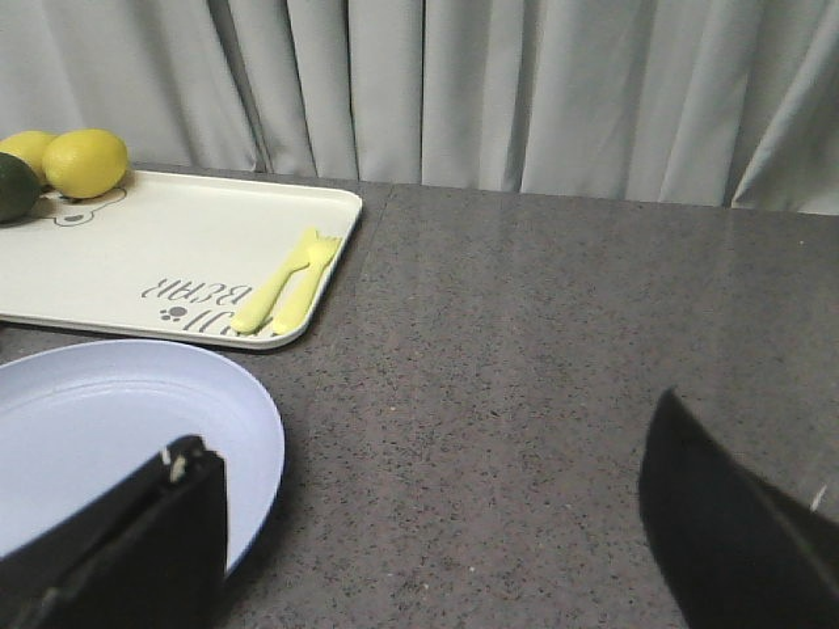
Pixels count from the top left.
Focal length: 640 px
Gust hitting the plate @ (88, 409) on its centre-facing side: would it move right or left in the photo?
left

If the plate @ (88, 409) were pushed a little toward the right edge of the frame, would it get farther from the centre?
no

